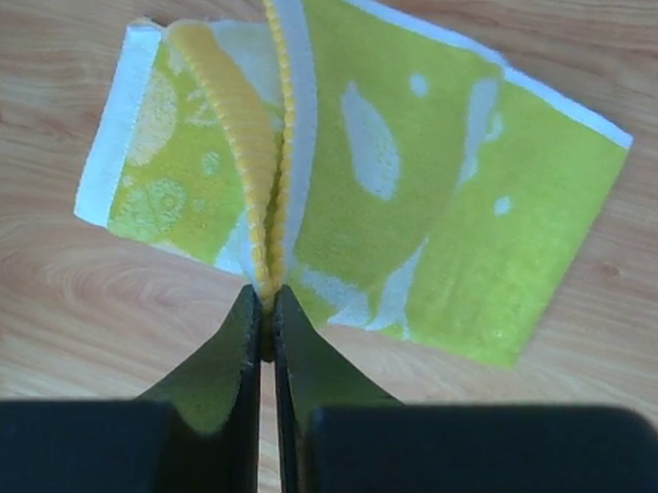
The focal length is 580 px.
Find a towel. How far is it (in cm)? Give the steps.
Pixel: (493, 177)
Endpoints: (123, 46), (562, 274)
Size in pixels = √((562 − 123)² + (274 − 46)²) = 495 px
Actual size ≈ 25.4 cm
Distance = focal length × actual size / size in pixels = 580 × 25.4 / 495 = 29.8 cm
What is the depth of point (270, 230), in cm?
15.9
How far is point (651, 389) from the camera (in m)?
0.306
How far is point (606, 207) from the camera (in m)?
0.288
